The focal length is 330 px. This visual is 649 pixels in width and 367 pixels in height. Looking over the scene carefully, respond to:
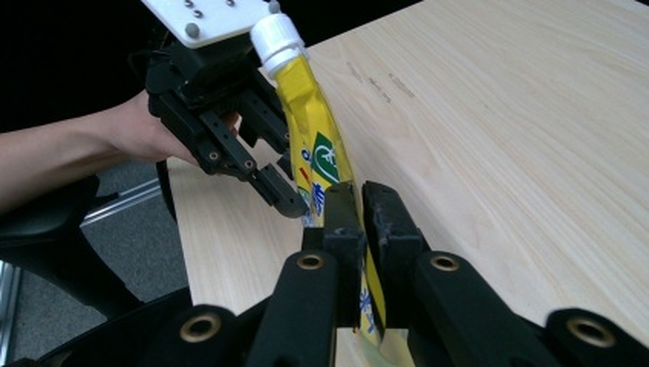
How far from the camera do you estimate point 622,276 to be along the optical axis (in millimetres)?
242

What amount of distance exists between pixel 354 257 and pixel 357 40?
1.436ft

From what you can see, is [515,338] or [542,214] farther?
[542,214]

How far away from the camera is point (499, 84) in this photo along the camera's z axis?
0.364m

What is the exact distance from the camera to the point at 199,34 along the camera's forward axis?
7.12 inches

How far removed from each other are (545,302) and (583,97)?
0.224 m

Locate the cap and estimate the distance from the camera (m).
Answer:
[277,35], 0.148 m

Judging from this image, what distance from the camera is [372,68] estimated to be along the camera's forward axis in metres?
0.418

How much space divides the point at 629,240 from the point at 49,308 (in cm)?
138.7

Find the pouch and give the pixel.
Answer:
(319, 161)

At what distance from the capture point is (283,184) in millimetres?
217

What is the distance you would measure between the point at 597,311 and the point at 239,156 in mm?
270

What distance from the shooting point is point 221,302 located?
0.936 ft

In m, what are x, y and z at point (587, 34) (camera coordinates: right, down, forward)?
(0.307, -0.174, 0.386)

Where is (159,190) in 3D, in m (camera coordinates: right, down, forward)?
(-0.599, 0.026, 1.212)

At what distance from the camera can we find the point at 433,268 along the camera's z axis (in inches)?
2.67

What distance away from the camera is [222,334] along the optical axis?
54 millimetres

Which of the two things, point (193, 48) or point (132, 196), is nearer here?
point (193, 48)

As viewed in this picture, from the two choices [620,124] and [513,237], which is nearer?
[513,237]
